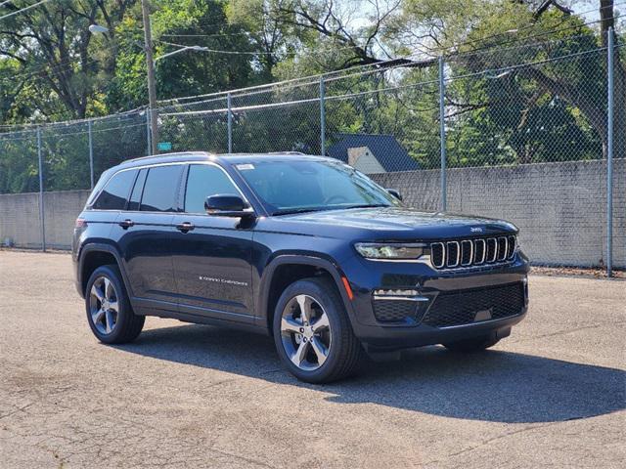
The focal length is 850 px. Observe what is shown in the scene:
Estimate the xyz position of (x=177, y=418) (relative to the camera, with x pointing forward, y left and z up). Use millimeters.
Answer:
(5461, 871, -1185)

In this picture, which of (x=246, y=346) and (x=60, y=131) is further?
(x=60, y=131)

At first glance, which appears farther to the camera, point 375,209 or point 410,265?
point 375,209

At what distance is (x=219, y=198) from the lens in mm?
6625

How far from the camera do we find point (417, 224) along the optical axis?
6.07 m

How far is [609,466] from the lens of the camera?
4.21m

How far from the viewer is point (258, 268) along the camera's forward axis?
6.59 meters

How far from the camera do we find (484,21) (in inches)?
1047

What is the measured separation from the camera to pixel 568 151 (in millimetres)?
13570

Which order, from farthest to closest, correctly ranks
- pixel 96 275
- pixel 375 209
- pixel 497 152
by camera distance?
pixel 497 152, pixel 96 275, pixel 375 209

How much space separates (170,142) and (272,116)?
170 inches

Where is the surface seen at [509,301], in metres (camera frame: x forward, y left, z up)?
(6.37, -1.47, -0.50)

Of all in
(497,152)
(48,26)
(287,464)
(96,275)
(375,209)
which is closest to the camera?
(287,464)

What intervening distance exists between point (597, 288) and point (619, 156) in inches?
106

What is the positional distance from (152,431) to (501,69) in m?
10.4

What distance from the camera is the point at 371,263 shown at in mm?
5867

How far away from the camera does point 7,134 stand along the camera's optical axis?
2669 centimetres

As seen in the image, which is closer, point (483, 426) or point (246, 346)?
point (483, 426)

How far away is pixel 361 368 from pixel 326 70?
32.6 meters

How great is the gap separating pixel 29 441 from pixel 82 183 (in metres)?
19.8

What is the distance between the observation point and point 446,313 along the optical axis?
233 inches

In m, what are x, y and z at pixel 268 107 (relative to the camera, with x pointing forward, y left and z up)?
(17.50, 0.92, 2.61)

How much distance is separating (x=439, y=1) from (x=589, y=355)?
23977 mm
